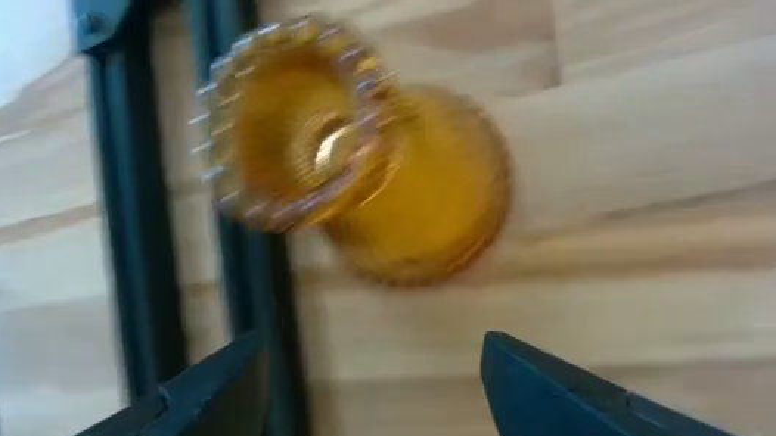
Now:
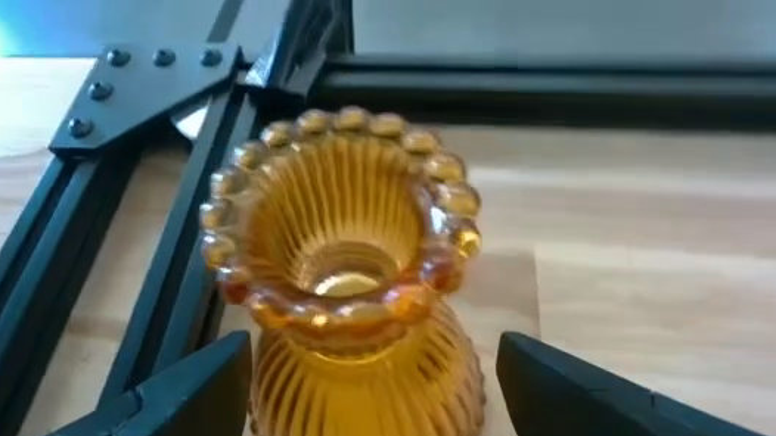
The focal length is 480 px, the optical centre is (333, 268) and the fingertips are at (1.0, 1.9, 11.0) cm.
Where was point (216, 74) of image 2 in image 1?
out of view
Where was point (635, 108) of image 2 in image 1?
out of view
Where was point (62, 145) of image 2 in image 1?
[86, 46]
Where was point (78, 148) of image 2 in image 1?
[99, 43]
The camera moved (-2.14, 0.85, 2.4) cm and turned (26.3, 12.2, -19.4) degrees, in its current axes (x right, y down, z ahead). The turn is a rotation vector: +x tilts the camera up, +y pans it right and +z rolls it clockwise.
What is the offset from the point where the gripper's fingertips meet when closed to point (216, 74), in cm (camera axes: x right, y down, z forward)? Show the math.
Same point in image 1: out of view, so can't triangulate
Estimated depth: about 18.7 cm
Right of the camera = (x - centre x) * depth / focal length = (216 - 333) * 18.7 / 480 = -4.6 cm
Down from the camera = (y - centre y) * depth / focal length = (74 - 268) * 18.7 / 480 = -7.6 cm
Offset = (right, down, depth) - fingertips = (-4.6, -7.6, 18.7) - (1.0, 1.9, 11.0) = (-5.6, -9.5, 7.7) cm
Would the fingertips close on that exact spot? no
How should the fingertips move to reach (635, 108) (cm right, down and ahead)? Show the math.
Same point in image 1: out of view, so can't triangulate
Estimated depth: about 17.8 cm
Right of the camera: about 11.4 cm
Down from the camera: about -6.0 cm
Offset = (right, down, depth) - fingertips = (11.4, -6.0, 17.8) - (1.0, 1.9, 11.0) = (10.4, -7.9, 6.8) cm
Would the fingertips close on that exact spot? no
